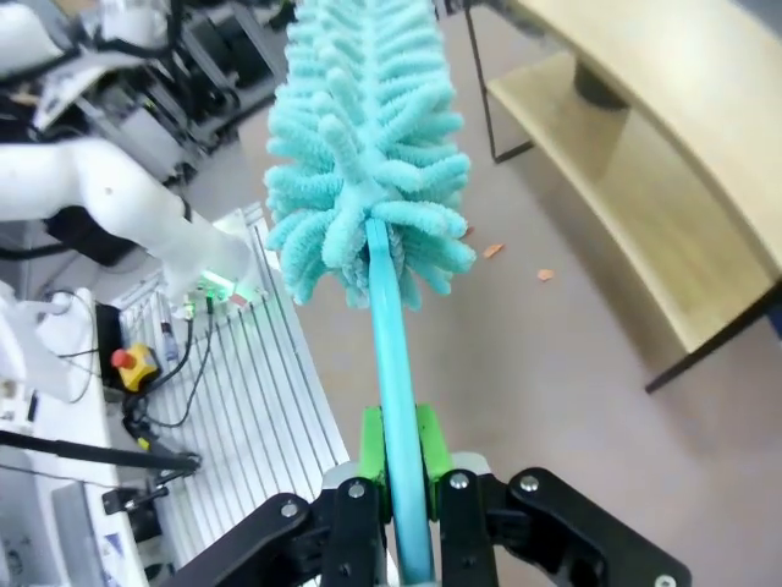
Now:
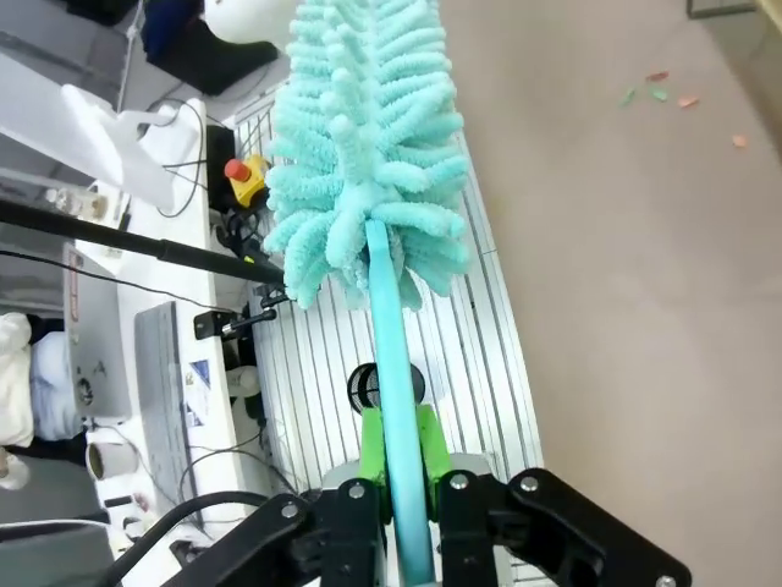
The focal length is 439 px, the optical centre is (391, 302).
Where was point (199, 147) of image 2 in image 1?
[91, 336]
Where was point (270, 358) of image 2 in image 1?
[173, 529]
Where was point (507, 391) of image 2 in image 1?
hidden
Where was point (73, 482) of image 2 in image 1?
out of view
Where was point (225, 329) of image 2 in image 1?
[128, 505]
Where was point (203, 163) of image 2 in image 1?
[95, 352]
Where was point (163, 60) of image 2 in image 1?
[61, 233]
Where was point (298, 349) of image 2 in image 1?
[196, 520]
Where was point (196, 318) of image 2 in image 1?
[103, 496]
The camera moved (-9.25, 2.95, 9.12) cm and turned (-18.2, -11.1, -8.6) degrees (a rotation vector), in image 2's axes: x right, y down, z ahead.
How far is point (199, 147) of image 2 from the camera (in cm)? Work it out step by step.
Same point in image 1: (91, 336)
Lens distortion: too large to triangulate
Depth by eye: about 82.5 cm
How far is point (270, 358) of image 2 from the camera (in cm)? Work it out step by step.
Same point in image 1: (173, 529)
Lens distortion: too large to triangulate
Depth by eye: about 79.4 cm
